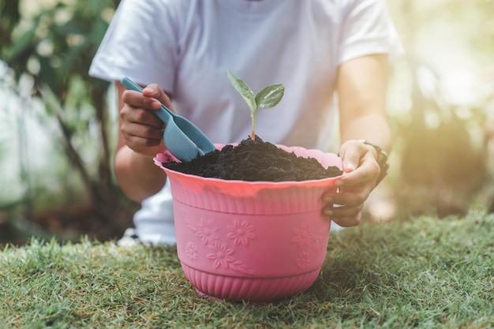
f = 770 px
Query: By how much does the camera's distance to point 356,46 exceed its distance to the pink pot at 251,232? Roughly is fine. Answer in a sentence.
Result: Point 356,46 is more remote from the camera than the pink pot at 251,232 by 44 cm.
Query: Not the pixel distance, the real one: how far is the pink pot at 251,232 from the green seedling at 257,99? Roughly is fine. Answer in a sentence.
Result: The estimated distance from the green seedling at 257,99 to the pink pot at 251,232 is 21 cm.
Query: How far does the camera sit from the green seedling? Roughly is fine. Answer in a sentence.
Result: The distance between the lens and the green seedling is 105 cm.
